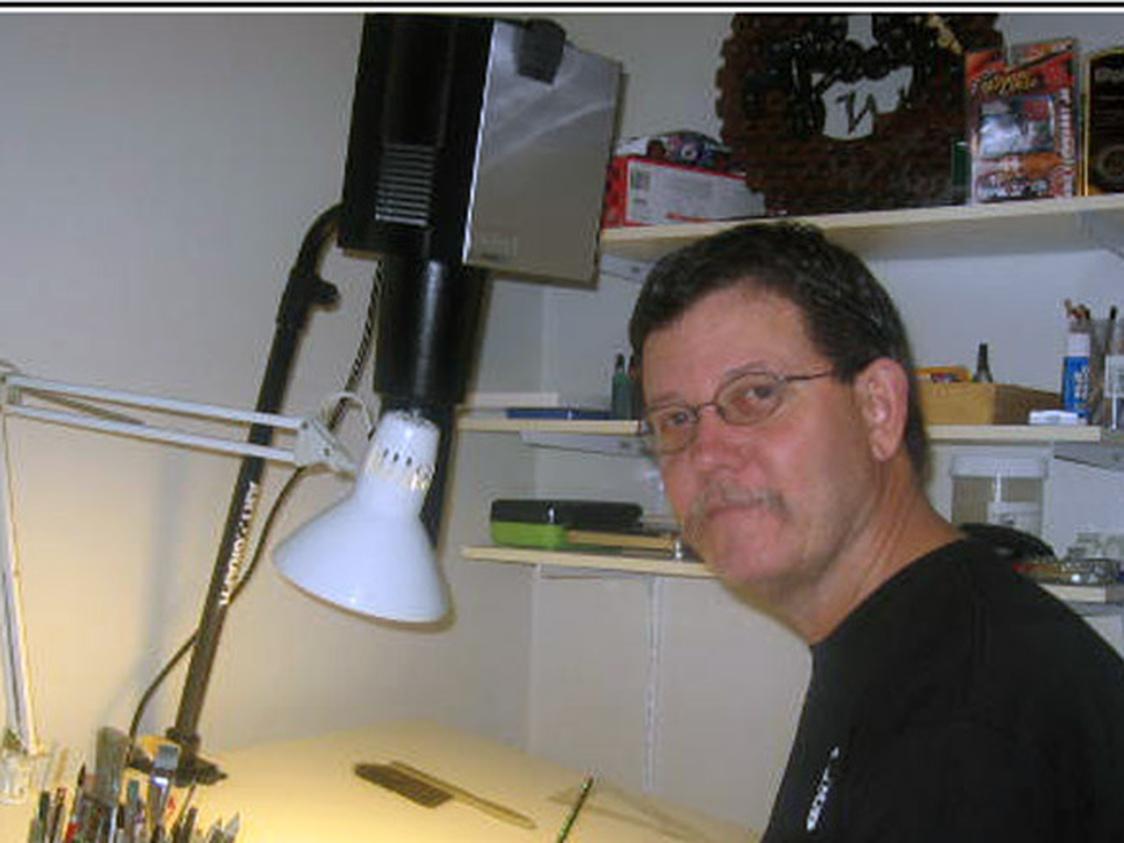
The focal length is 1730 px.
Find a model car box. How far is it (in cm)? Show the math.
Position in the image: (1022, 122)
Edges: (1018, 199), (1026, 43)
Size in pixels = √((1026 − 1018)² + (199 − 43)²) = 156 px
True size ≈ 19.2 cm
Depth = focal length × true size / size in pixels = 1730 × 19.2 / 156 = 212.9 cm
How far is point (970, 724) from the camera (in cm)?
134.0
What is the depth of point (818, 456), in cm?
159.0
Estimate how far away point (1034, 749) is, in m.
1.346
